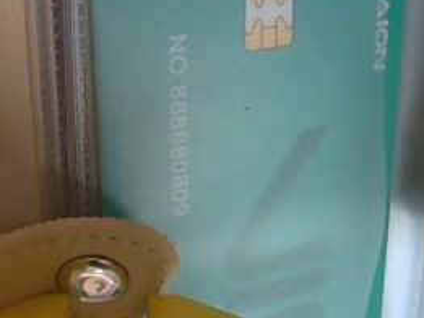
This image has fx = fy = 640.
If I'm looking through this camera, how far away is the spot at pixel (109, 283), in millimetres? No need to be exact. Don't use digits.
ninety-two millimetres
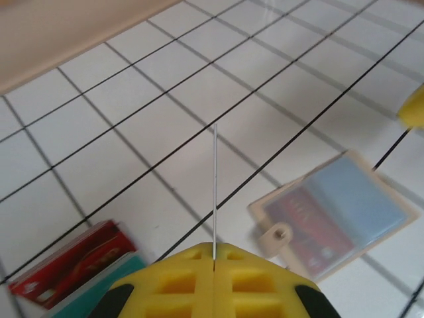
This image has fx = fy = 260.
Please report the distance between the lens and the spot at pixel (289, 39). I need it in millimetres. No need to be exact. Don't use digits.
four hundred seventy-three millimetres
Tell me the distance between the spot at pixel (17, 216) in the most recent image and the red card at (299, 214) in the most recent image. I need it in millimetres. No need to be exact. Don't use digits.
three hundred forty-two millimetres
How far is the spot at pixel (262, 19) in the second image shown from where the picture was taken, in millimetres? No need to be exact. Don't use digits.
five hundred nine millimetres
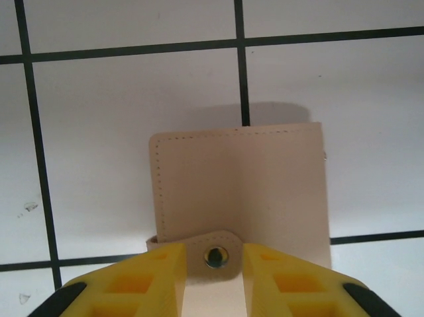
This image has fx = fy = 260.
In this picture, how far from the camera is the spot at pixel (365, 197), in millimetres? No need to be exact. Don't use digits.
one hundred twenty-nine millimetres
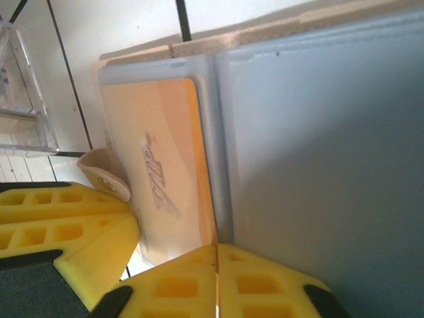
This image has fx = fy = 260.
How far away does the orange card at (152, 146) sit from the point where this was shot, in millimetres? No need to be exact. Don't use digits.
ninety-five millimetres
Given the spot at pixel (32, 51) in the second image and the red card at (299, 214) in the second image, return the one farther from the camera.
the spot at pixel (32, 51) in the second image
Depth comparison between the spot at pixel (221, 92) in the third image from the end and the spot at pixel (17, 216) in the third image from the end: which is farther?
the spot at pixel (221, 92) in the third image from the end
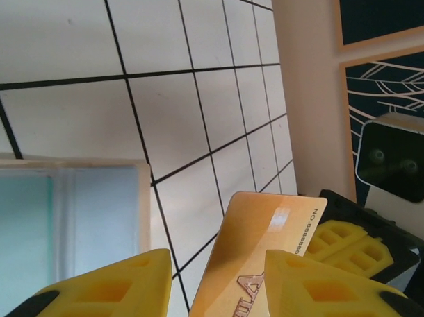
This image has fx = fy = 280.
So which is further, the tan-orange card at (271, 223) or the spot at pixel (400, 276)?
the spot at pixel (400, 276)
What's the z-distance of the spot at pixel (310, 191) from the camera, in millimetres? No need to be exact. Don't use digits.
six hundred thirty millimetres
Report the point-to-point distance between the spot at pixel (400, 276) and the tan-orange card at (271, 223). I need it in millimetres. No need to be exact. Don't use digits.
seventy-five millimetres
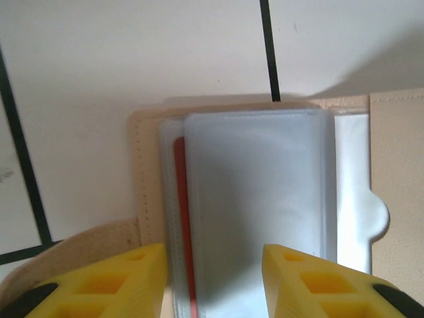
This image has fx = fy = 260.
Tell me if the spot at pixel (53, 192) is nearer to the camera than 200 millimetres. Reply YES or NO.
YES
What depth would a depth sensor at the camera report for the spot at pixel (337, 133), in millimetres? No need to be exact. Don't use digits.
one hundred eleven millimetres
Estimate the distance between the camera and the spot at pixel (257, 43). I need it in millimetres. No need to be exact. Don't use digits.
one hundred seven millimetres
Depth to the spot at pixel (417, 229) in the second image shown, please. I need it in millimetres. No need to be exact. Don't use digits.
two hundred eighty-four millimetres
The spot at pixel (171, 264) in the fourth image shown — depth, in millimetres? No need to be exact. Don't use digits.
seventy-five millimetres
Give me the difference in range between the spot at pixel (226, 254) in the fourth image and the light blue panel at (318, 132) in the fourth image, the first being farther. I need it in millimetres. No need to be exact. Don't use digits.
twenty-five millimetres
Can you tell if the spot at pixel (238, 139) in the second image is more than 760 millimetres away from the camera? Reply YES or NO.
NO
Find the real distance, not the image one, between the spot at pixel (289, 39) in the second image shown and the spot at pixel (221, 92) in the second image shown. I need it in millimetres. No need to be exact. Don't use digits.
one hundred eighty-one millimetres
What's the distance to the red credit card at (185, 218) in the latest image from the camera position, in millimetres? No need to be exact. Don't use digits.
one hundred millimetres
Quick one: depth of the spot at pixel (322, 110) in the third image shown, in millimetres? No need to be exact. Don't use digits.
one hundred twenty-five millimetres
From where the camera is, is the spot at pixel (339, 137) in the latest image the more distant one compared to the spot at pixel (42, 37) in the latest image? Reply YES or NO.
YES
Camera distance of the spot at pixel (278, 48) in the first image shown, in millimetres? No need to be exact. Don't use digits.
ninety-eight millimetres
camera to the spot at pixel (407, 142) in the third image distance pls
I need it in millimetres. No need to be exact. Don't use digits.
one hundred twenty-seven millimetres
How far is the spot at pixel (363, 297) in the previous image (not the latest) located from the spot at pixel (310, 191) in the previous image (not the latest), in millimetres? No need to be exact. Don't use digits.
six hundred three millimetres
